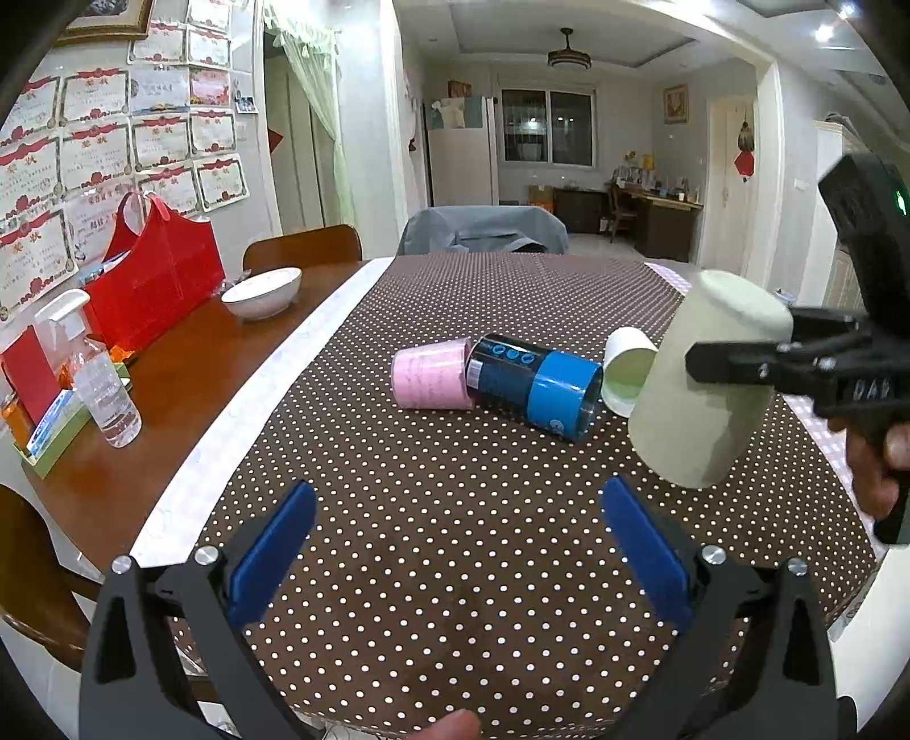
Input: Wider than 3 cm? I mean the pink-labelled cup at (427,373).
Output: yes
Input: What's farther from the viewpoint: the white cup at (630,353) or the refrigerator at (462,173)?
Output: refrigerator
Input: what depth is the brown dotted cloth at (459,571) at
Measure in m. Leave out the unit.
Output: 0.194
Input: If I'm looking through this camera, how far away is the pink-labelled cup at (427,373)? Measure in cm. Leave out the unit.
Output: 29.8
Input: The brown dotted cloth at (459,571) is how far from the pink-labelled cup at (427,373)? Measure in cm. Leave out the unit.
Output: 16.4
